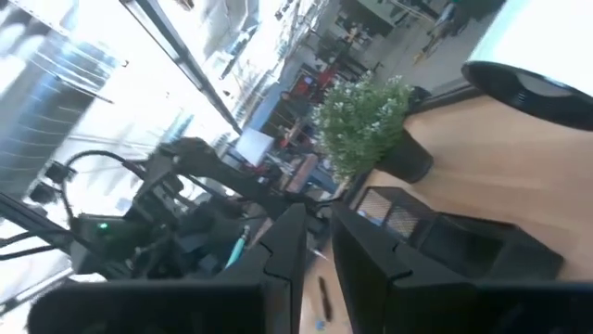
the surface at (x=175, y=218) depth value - 35 cm
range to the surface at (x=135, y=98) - 329 cm
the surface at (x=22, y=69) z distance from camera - 202 cm
